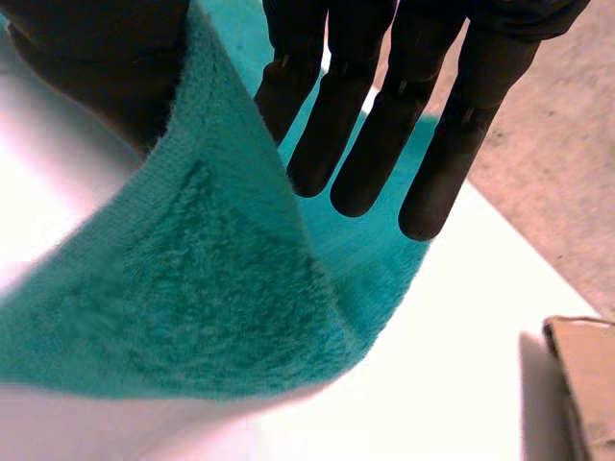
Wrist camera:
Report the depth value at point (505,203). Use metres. 0.561 metres
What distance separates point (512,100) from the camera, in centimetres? 52.9 centimetres
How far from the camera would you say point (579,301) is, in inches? 19.7 inches
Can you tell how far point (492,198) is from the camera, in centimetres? 57.0 centimetres
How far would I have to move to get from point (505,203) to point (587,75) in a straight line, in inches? 7.4 inches
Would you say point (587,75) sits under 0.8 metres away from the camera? yes
